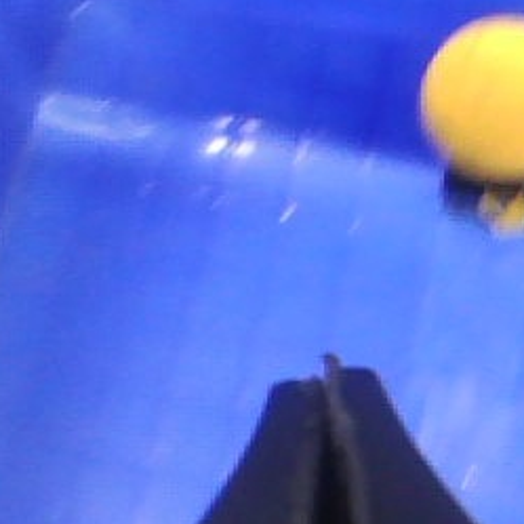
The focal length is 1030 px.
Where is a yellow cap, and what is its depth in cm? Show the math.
Position in the image: (508, 89)
Edges: (506, 15), (506, 182)
Size in the image = 182 - 15 = 167 px
Actual size ≈ 3.9 cm
Distance from the camera = focal length · actual size / size in the image = 1030 · 3.9 / 167 = 24.1 cm
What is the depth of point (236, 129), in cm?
33.1
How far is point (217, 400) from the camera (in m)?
0.310
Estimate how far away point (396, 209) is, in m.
0.315
